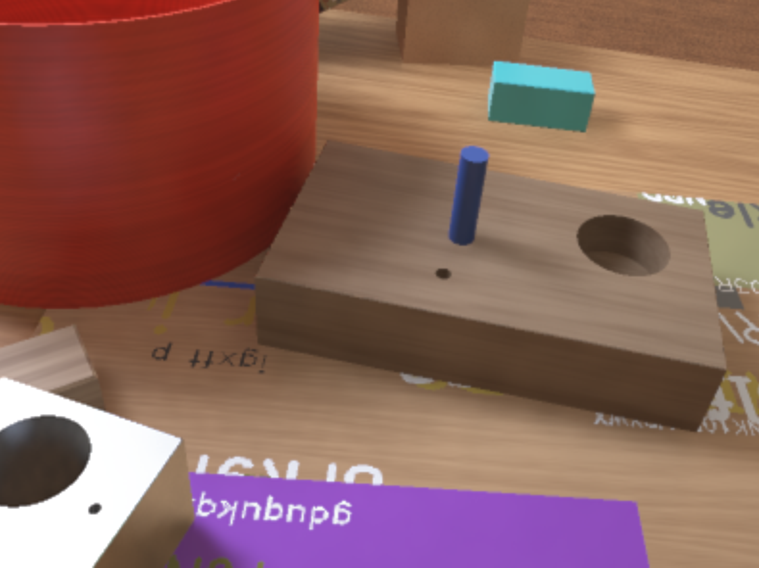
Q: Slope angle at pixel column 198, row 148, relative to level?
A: 90°
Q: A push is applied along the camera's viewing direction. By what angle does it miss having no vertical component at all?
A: 43°
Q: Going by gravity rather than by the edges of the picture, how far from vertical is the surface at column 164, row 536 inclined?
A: 0°
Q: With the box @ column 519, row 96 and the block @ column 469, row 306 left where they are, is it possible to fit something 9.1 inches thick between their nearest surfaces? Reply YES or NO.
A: NO
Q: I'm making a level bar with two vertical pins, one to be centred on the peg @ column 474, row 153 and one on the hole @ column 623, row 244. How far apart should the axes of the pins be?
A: 3.0 inches
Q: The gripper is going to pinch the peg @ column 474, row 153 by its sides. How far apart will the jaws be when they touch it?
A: 0.5 inches
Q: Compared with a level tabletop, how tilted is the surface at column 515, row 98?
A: 90°
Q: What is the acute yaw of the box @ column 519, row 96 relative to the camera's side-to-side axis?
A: 6°
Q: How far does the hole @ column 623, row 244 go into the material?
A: 0.9 inches
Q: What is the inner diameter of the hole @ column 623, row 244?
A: 1.7 inches
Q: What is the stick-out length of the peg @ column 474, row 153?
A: 1.8 inches
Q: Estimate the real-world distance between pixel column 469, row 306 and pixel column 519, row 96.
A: 8.7 inches
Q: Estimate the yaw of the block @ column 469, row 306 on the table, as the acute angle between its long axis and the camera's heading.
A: 80°
